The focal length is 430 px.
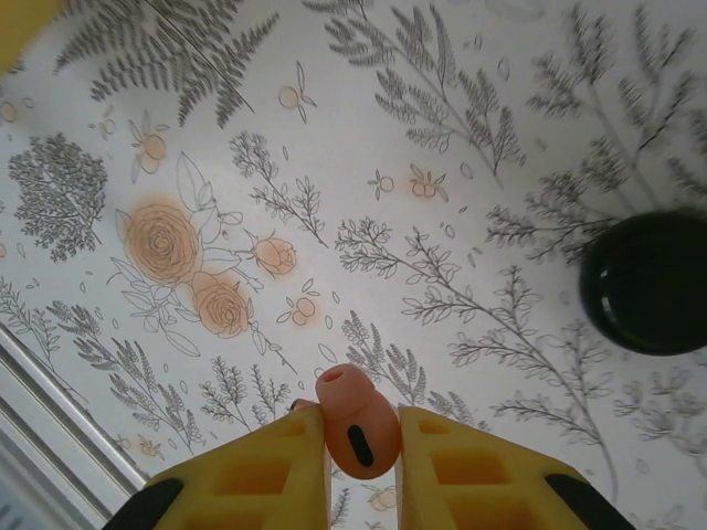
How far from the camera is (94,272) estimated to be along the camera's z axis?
0.704ft

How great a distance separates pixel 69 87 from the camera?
0.194 m

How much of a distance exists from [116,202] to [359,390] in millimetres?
173

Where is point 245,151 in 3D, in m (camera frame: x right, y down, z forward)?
(-0.047, -0.047, 0.181)

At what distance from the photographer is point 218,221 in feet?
0.628

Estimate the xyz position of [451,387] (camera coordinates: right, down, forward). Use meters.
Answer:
(0.040, 0.052, 0.183)

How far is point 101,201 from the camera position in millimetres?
204

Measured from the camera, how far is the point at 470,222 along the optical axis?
0.166 m

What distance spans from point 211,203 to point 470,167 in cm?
11.1

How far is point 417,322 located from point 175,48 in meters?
0.152

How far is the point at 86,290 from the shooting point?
21.8cm

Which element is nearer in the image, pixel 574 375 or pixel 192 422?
pixel 574 375

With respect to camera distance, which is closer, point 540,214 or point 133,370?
point 540,214

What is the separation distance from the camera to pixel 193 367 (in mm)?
213

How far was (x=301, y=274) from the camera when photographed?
0.188 metres

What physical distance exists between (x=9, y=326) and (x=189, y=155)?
154 mm

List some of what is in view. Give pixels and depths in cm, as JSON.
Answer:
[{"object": "disc", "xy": [650, 283], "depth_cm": 13.7}]
